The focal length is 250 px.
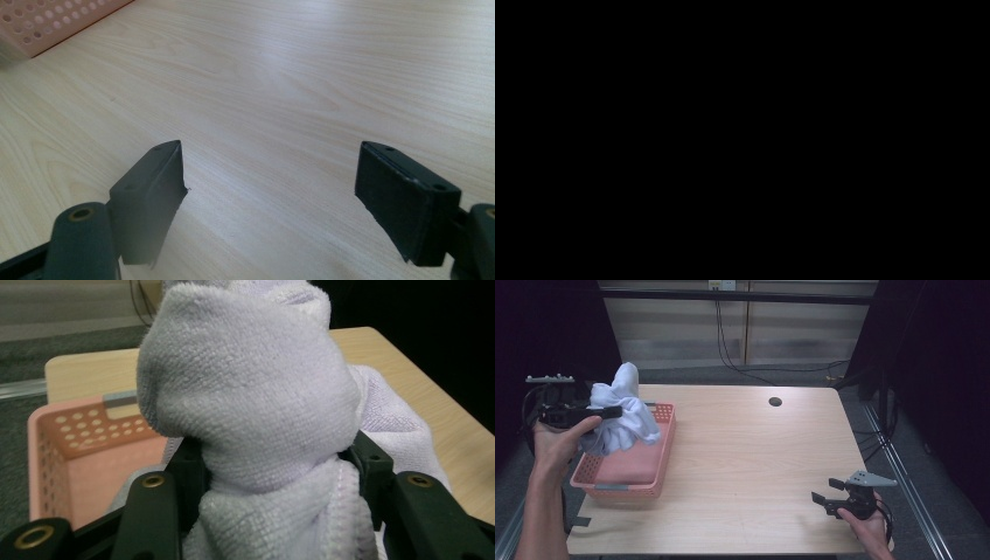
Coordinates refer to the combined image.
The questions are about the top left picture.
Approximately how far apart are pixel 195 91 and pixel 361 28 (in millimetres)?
186

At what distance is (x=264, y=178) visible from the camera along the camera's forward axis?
0.175m

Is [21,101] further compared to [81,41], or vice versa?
[81,41]

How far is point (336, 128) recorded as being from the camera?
0.191 m

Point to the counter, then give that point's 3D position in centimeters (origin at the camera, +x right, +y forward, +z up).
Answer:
[327,82], at (7.1, 22.4, 5.1)

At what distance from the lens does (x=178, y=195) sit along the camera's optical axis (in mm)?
97

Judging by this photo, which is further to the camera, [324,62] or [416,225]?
[324,62]

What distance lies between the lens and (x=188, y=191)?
17.9cm

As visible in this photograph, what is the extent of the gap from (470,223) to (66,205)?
0.231 meters

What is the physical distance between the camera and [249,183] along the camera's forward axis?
6.88 inches

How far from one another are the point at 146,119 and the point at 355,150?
18.0cm

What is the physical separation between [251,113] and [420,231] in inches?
6.35

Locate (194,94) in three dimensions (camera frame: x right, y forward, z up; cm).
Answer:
(-5.1, 24.5, 4.3)

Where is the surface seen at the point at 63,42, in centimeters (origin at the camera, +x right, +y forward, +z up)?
(-27.6, 37.8, 14.6)

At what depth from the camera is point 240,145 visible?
0.645ft

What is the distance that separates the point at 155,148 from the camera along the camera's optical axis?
95 millimetres

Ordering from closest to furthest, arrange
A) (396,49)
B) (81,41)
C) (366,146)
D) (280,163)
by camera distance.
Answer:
(366,146) → (280,163) → (396,49) → (81,41)

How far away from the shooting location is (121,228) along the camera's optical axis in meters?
0.069
